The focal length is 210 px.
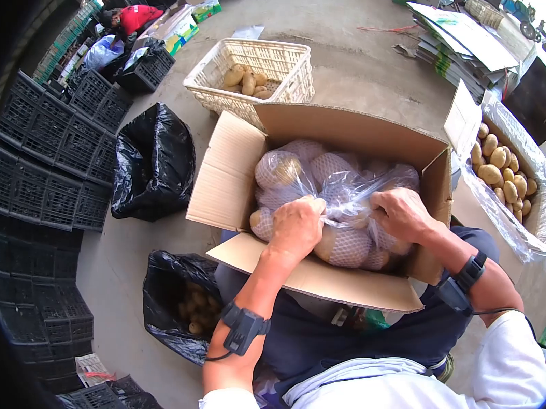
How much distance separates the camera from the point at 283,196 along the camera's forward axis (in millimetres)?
475

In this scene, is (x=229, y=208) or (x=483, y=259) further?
(x=229, y=208)

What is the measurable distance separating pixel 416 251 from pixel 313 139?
0.378 metres

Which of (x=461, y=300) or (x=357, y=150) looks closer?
(x=461, y=300)

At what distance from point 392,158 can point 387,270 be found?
0.909 feet

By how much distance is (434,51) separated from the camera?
62.6cm

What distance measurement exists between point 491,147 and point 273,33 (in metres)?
1.316

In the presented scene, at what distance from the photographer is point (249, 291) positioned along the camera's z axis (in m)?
0.298

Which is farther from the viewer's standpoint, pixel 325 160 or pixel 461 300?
pixel 325 160

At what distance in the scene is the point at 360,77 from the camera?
0.845 m

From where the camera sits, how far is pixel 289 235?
12.63 inches

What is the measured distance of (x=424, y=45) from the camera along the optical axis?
636 millimetres

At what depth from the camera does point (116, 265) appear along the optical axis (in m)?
1.037

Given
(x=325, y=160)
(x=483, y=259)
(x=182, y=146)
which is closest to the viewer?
(x=483, y=259)

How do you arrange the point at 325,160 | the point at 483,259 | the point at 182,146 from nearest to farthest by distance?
the point at 483,259, the point at 325,160, the point at 182,146

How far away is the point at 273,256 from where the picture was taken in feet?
1.028

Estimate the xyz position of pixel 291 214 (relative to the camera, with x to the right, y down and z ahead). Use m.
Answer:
(0.029, 0.016, 0.340)

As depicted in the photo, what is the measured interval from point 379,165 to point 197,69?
84.7 centimetres

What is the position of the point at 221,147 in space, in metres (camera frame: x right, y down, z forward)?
(-0.122, -0.132, 0.466)

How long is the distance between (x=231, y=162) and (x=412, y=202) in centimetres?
39.6

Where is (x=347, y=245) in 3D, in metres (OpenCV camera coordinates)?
(0.151, 0.085, 0.404)

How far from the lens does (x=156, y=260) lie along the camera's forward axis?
0.630 metres

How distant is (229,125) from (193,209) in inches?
8.47
